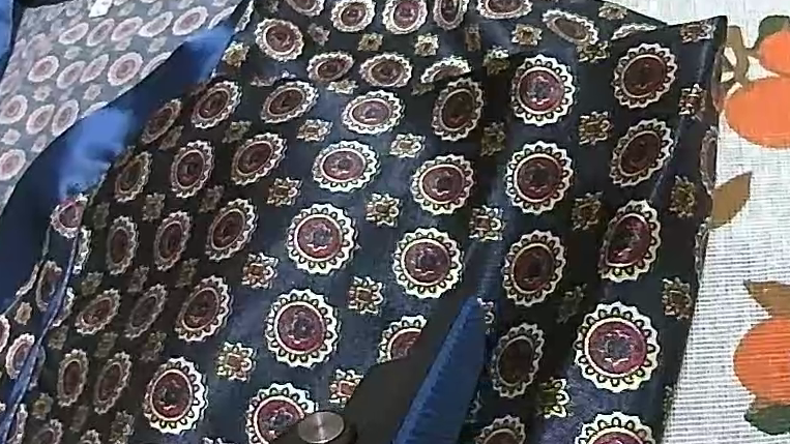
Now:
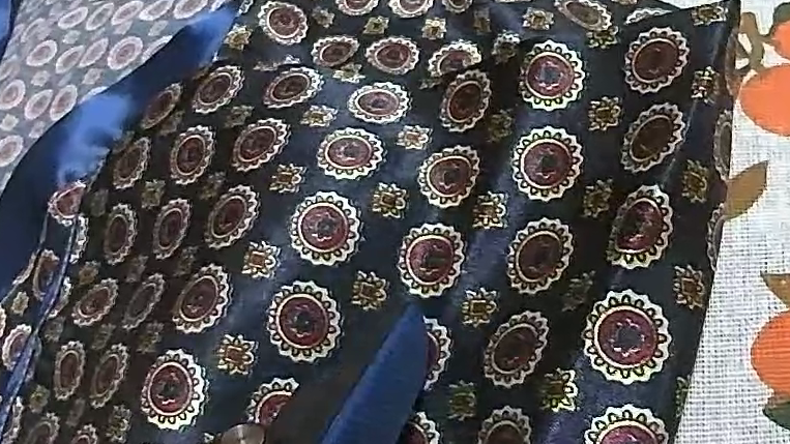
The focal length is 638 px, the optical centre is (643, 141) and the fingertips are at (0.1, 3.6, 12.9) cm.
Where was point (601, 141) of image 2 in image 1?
[591, 154]
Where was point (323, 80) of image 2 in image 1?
[318, 93]
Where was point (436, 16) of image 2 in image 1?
[428, 32]
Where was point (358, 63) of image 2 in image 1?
[353, 79]
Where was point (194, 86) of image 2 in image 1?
[192, 102]
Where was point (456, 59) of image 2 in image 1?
[447, 73]
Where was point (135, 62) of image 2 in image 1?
[134, 78]
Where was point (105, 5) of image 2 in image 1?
[105, 22]
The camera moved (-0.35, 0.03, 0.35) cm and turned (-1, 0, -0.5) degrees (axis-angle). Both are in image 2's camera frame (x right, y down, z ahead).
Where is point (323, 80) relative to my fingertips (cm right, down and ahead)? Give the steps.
In image 1: (318, 93)
Lens distortion: too large to triangulate
Depth by eye: about 14.3 cm
Right of the camera: about -7.9 cm
Down from the camera: about -1.5 cm
Offset = (right, down, depth) - fingertips = (-7.9, -1.5, 14.3) - (0.1, 3.6, 12.9) = (-8.0, -5.1, 1.4) cm
Would closing now pinch that exact spot? no
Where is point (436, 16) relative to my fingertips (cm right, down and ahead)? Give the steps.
In image 1: (428, 32)
Lens distortion: small
Without the rotation = (428, 32) rotated by (1, 0, 0.5) degrees = (428, 19)
Shift in x = 428 - 436 = -8 px, too small to triangulate
Depth by eye: about 15.9 cm
Right of the camera: about -5.4 cm
Down from the camera: about -3.3 cm
Offset = (right, down, depth) - fingertips = (-5.4, -3.3, 15.9) - (0.1, 3.6, 12.9) = (-5.5, -6.9, 3.0) cm
Would closing now pinch that exact spot? no
